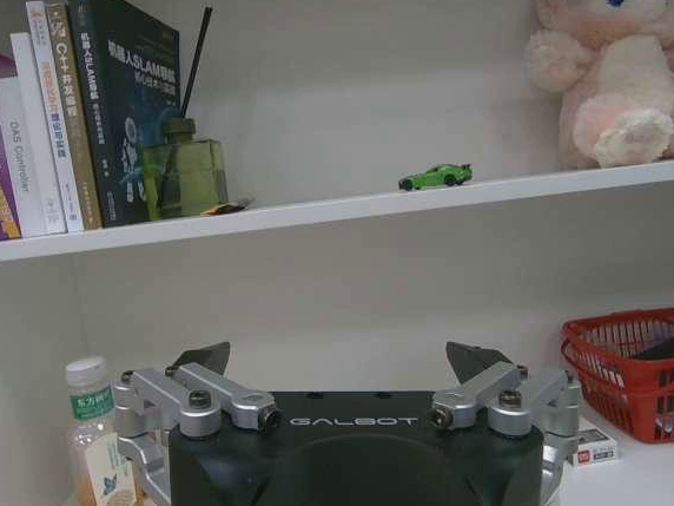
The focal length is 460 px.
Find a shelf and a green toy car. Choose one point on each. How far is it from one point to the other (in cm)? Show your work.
Shelf: at (290, 209), depth ≈ 44.9 cm
Green toy car: at (435, 176), depth ≈ 50.9 cm
Gap across the image ≈ 16.1 cm
Depth gap = 50.9 - 44.9 = 6.0 cm
Straight-line distance = √(gap across the image² + depth gap²) = √(16.1² + 6.0²) = 17.2 cm
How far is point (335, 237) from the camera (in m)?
0.692
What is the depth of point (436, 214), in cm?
69.1
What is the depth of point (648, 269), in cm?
71.0
